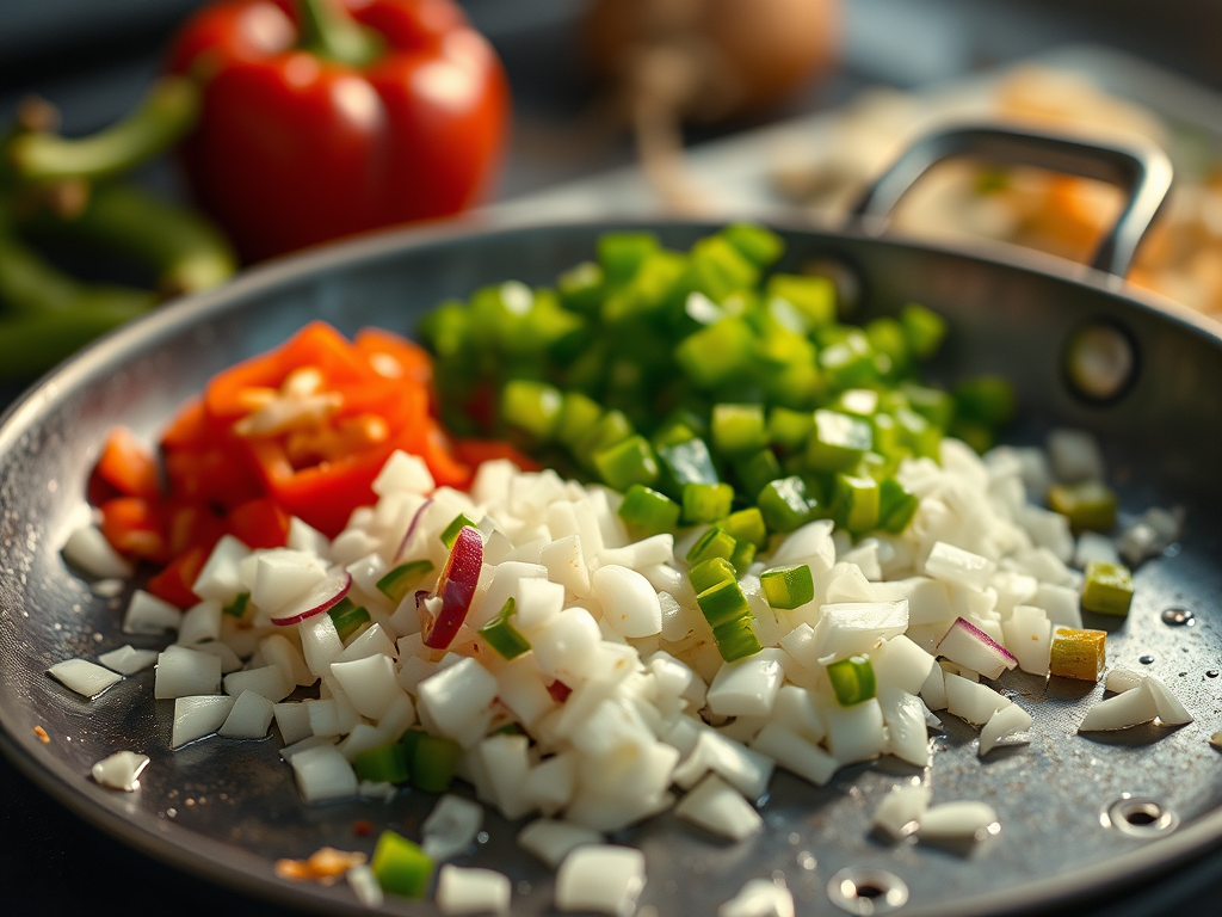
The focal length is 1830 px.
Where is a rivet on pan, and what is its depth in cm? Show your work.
Location: (1100, 361)
Edge pixels: (1099, 320), (1102, 400)
Apparent size = sqrt((1102 - 1099)**2 + (400 - 320)**2) = 80 px
True size ~ 1.7 cm
Depth = focal length * true size / apparent size = 1830 * 1.7 / 80 = 38.9 cm
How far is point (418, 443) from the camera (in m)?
0.36
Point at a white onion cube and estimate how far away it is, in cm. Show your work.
Location: (84, 676)
Edge pixels: (47, 670), (121, 679)
Apparent size = sqrt((121 - 47)**2 + (679 - 670)**2) = 75 px
True size ~ 1.3 cm
Depth = focal length * true size / apparent size = 1830 * 1.3 / 75 = 31.7 cm
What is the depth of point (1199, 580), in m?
0.35
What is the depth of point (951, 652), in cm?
32.3
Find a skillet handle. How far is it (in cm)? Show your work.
Location: (1042, 154)
Edge pixels: (878, 176), (1170, 189)
Apparent size = sqrt((1170 - 878)**2 + (189 - 176)**2) = 292 px
True size ~ 6.5 cm
Depth = focal length * true size / apparent size = 1830 * 6.5 / 292 = 40.7 cm
